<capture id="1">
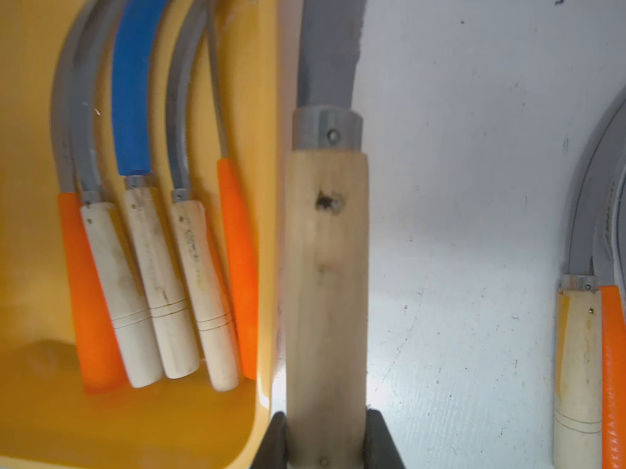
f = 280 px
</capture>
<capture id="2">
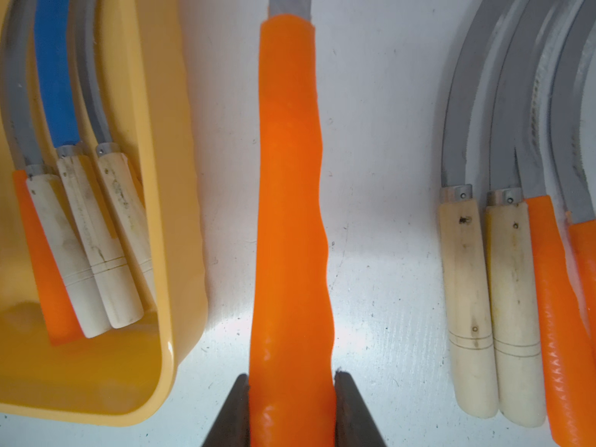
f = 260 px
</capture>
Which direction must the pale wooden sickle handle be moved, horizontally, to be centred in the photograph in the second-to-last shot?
right
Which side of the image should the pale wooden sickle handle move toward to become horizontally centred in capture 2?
left
